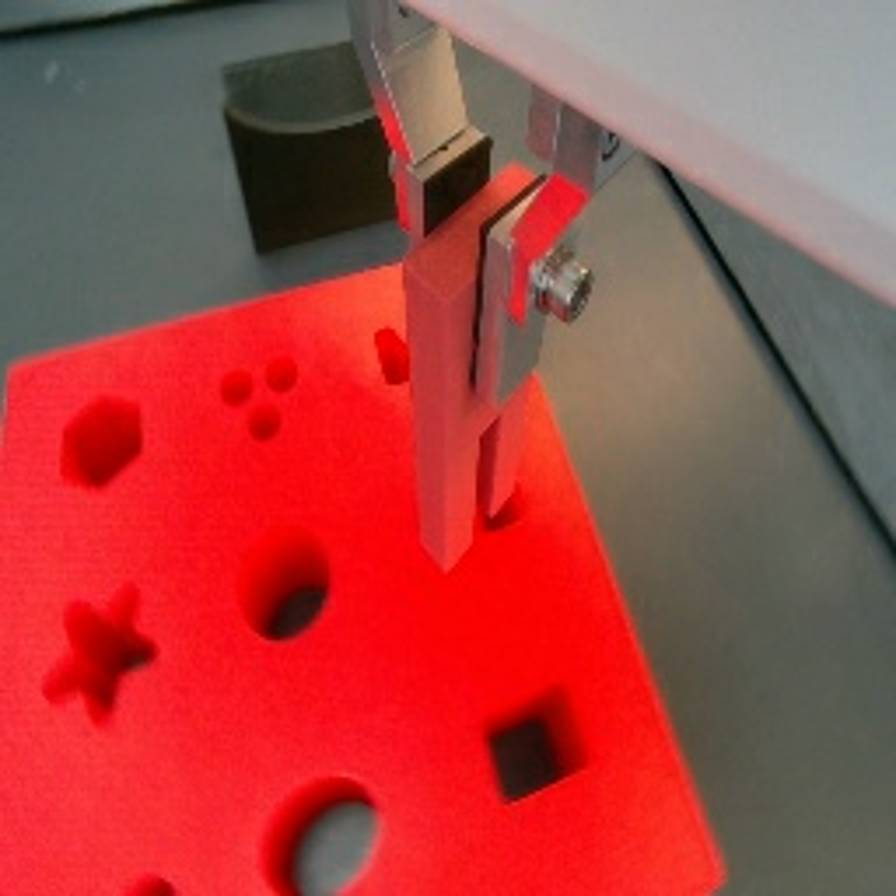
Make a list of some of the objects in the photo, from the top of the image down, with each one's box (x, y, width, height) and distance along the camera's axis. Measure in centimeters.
- black curved block: [224, 42, 172, 210], 31.2 cm
- red foam board: [0, 266, 721, 630], 20.0 cm

